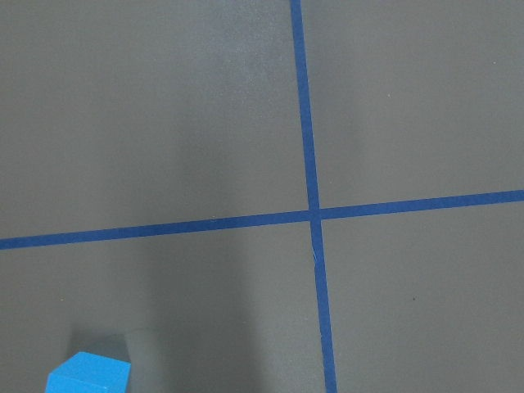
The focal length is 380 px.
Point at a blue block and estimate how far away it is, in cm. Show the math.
Position in the image: (88, 372)
Endpoints: (51, 372), (128, 372)
Apparent span = 128 - 51 = 77 px
Real span ≈ 6.2 cm
Distance = focal length × real span / apparent span = 380 × 6.2 / 77 = 30.6 cm
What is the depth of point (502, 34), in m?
0.35
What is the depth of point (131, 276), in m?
0.35
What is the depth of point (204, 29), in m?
0.36
